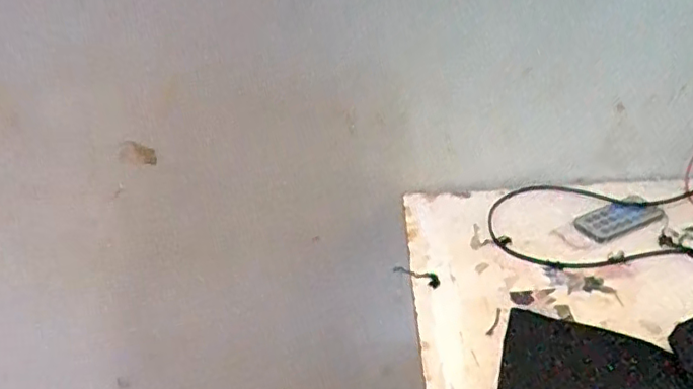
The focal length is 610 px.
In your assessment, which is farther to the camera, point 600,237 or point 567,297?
point 600,237

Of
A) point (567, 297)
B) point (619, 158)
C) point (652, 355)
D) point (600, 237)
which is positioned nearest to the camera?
point (652, 355)

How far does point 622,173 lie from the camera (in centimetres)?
62.5

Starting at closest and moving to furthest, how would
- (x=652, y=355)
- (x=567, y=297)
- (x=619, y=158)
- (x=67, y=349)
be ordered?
(x=652, y=355) → (x=567, y=297) → (x=619, y=158) → (x=67, y=349)

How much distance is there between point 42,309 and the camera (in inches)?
29.66

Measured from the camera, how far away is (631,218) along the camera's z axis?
0.573m

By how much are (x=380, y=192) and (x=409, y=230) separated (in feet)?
0.250

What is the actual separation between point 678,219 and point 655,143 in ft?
0.279

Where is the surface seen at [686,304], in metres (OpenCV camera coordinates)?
(0.270, 0.087, 0.483)

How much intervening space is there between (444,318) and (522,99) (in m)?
0.232

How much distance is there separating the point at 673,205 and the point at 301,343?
49.1cm

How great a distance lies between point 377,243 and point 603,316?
286mm

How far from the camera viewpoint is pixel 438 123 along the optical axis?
591mm

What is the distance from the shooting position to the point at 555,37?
0.558 metres

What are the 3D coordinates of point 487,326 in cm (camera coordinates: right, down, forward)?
(11.3, 10.6, 48.9)

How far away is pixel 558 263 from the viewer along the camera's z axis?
0.538m

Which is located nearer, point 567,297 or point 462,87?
point 567,297

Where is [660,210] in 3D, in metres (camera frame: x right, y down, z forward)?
(0.297, 0.015, 0.576)

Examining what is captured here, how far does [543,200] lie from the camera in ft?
2.006

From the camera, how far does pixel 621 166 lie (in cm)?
62.1

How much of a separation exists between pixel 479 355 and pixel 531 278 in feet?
0.323

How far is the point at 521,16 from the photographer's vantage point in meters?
0.536

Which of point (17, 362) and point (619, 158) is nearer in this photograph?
point (619, 158)
